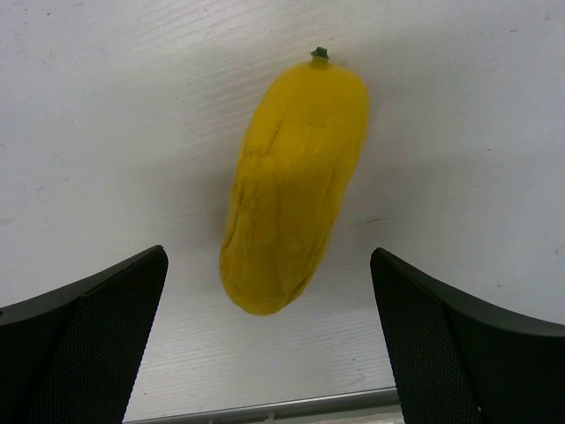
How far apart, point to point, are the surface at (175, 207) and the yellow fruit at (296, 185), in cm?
8.4 cm
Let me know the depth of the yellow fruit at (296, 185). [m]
0.124 m
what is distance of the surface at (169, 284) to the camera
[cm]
21.2 cm
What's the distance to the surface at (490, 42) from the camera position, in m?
0.136 m
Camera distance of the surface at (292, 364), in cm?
25.1 cm
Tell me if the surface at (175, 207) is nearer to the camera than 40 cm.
Yes
